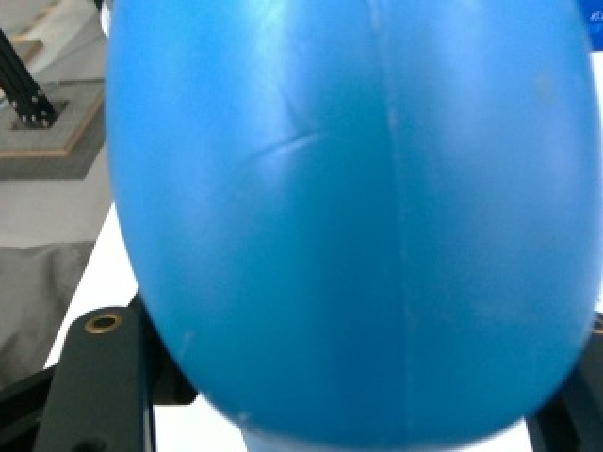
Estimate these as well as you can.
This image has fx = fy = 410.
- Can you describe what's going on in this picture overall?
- A smooth, rounded blue object fills most of the view, with dark gripper parts at the lower left and right edges. Beneath it is a white surface, and a grey floor shows off to the left. A black post on a flat grey base stands in the background.
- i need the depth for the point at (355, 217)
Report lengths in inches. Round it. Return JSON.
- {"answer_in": 2}
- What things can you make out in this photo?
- Blue rounded object, black gripper parts, white surface, grey fabric-like material, black post on a base
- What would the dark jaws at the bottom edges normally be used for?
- Gripping and holding objects
